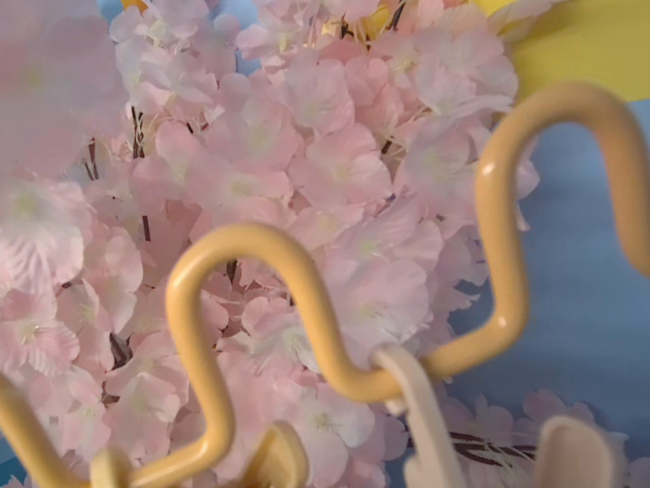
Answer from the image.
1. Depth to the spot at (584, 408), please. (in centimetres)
~29.8 centimetres
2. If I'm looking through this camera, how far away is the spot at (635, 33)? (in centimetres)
~23.1 centimetres
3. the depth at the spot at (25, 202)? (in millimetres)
~116 millimetres
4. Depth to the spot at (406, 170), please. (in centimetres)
~18.7 centimetres
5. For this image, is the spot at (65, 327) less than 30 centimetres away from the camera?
Yep
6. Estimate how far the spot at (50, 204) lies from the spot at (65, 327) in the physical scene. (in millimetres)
~95 millimetres
